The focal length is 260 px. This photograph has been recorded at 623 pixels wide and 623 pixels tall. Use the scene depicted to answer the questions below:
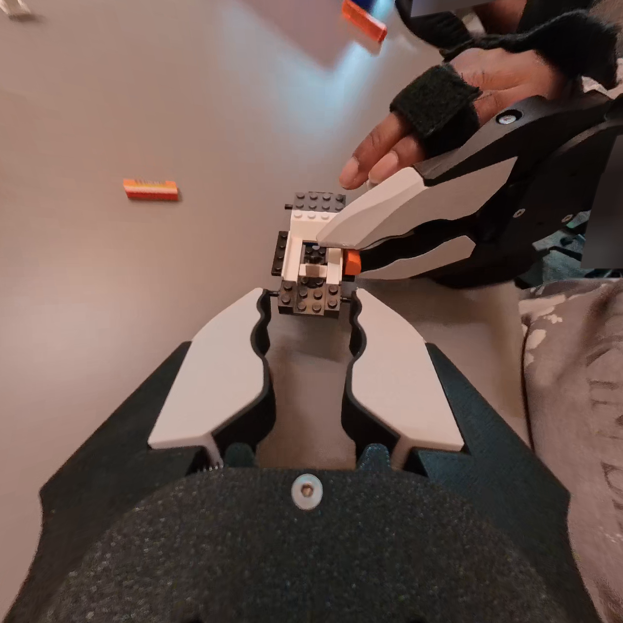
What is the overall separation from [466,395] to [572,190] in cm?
13.6

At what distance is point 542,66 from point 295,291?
157 millimetres

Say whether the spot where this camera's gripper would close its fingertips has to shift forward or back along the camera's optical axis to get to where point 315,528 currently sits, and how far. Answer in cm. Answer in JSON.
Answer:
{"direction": "back", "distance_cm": 9.9}

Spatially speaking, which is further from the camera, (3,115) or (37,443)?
(3,115)

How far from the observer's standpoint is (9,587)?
11.2cm

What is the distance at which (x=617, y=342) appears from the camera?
0.681ft

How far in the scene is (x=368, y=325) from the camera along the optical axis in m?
0.10

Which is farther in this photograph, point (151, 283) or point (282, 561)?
point (151, 283)

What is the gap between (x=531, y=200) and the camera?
0.13m

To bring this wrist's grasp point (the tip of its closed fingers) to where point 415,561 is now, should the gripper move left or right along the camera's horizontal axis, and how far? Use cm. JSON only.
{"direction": "right", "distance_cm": 1.8}

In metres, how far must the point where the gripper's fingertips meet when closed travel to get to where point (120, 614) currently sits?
0.12

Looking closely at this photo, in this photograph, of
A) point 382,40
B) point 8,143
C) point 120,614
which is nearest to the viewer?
point 120,614

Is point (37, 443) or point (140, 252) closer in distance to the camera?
point (37, 443)

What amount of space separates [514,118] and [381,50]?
16.75 inches

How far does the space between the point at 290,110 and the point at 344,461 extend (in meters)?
0.33

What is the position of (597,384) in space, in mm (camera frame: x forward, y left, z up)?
(209, -229, -58)

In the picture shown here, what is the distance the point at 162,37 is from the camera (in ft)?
0.80

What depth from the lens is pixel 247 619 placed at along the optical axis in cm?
3.6

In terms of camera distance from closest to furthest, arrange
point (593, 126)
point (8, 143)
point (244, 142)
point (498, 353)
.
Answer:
point (593, 126)
point (8, 143)
point (244, 142)
point (498, 353)

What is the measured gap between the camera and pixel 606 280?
10.10 inches

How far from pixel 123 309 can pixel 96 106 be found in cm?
16.5

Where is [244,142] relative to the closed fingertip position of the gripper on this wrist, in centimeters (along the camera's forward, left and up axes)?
(9.5, 6.0, 14.5)

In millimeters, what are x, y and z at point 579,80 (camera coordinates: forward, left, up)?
(114, -117, 101)

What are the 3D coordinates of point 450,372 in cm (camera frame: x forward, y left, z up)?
(8.1, -4.3, -1.9)

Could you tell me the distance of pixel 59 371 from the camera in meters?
0.14

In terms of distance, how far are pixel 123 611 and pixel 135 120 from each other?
28.1cm

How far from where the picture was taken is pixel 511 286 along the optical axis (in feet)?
1.02
